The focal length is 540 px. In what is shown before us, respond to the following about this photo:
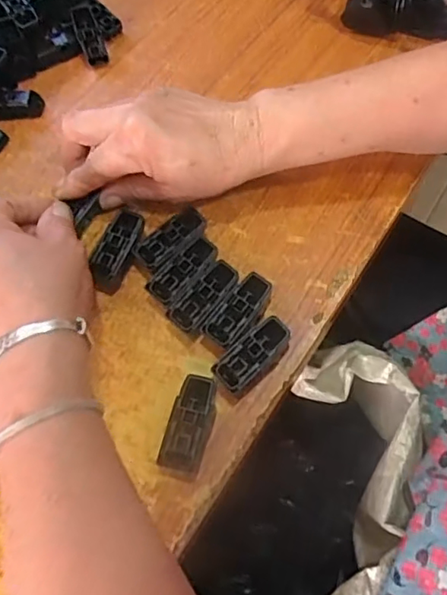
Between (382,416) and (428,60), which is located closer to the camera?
(428,60)

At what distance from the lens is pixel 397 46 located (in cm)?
42.3

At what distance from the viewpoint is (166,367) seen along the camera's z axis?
1.190ft

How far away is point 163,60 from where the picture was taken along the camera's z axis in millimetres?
448

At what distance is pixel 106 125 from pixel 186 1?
0.677 ft

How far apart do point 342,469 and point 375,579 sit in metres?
0.17

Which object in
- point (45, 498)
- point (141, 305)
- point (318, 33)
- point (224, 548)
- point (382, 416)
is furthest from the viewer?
point (224, 548)

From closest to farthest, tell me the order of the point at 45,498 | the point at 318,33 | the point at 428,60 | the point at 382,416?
the point at 45,498 < the point at 428,60 < the point at 318,33 < the point at 382,416

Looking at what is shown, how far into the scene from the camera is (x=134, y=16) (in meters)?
0.47

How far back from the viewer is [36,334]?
0.956ft

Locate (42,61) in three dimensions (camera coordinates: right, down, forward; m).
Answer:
(-0.150, -0.198, 0.449)

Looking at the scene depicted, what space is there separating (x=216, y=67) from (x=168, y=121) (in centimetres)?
14.6

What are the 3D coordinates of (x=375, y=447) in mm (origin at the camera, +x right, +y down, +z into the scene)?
(149, 141, 546)

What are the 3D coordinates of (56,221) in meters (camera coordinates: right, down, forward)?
(-0.105, -0.052, 0.362)

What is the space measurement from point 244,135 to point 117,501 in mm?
207

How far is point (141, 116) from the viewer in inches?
12.87

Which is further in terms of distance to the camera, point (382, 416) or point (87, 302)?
point (382, 416)

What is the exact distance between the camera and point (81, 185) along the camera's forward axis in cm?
37.0

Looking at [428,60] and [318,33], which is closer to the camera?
[428,60]

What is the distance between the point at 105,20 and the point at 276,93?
206 mm

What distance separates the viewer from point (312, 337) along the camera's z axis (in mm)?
357

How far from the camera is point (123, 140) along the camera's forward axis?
0.33 metres

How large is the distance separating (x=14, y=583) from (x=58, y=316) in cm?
11.2
